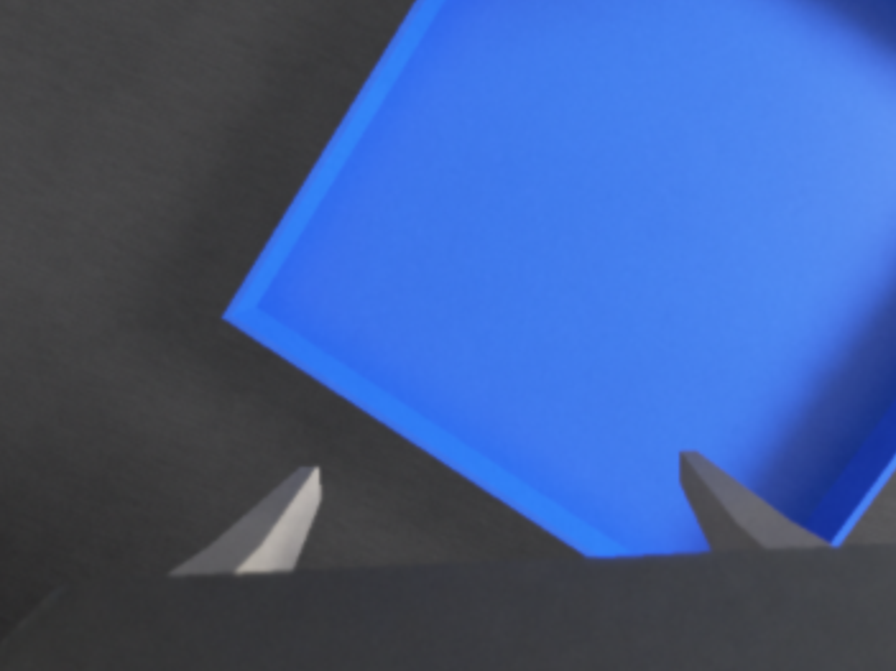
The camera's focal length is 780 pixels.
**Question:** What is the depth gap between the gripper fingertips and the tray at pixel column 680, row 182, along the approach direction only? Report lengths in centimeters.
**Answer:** The gripper's remaining advance to be level with the tray at pixel column 680, row 182 is 24.5 cm.

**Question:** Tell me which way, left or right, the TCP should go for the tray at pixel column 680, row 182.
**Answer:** Relative to the gripper, the tray at pixel column 680, row 182 is on the right.

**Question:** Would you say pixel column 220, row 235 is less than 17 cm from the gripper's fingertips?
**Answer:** no

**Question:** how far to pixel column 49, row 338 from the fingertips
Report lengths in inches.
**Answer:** The separation between the fingertips and pixel column 49, row 338 measures 14.2 in.

